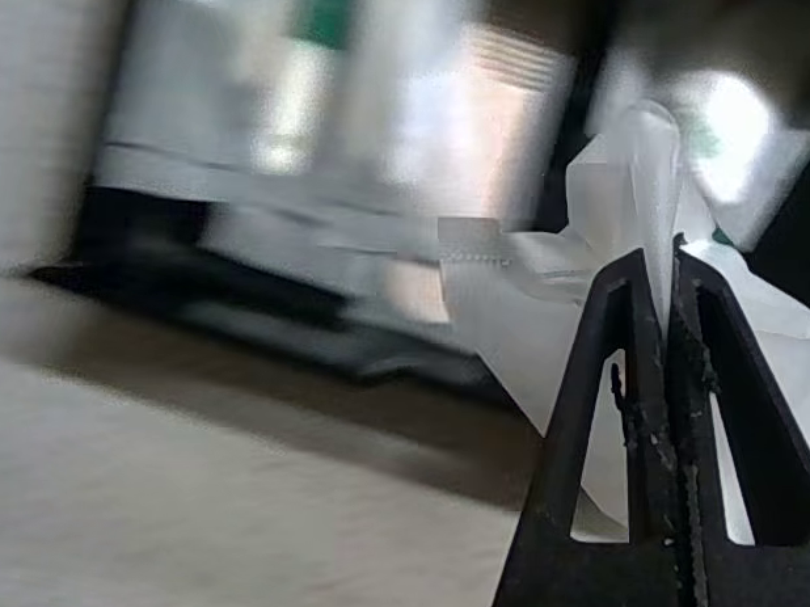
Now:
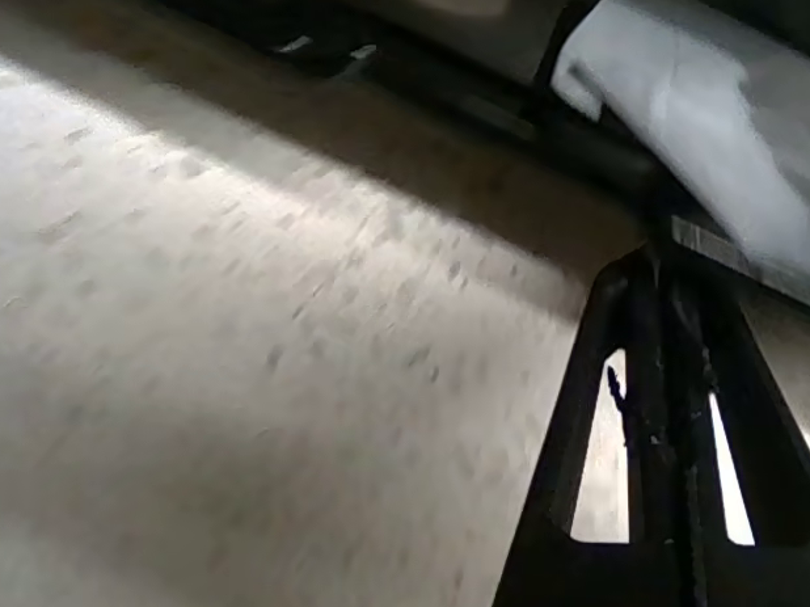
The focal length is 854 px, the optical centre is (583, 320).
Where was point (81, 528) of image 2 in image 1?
[298, 413]
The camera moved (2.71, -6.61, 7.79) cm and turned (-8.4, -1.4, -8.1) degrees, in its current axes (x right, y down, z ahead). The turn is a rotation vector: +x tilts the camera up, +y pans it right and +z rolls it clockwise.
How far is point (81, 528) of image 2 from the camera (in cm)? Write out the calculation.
Match in image 1: (298, 413)
Lens distortion: small
With the camera's turn undone = (298, 413) rotated by (8.4, 1.4, 8.1) degrees = (320, 248)
Shift in y = 248 - 528 = -280 px
Pixels from centre = 248 - 320 = -72 px
Depth = (focal length * move down - pixels from centre * move ahead) / shift = (854 * (-6.61) - (-72) * 7.79) / (-280) = (-5644.94 - (-560.88)) / (-280) = -5084.06 / (-280) = 18.2 cm
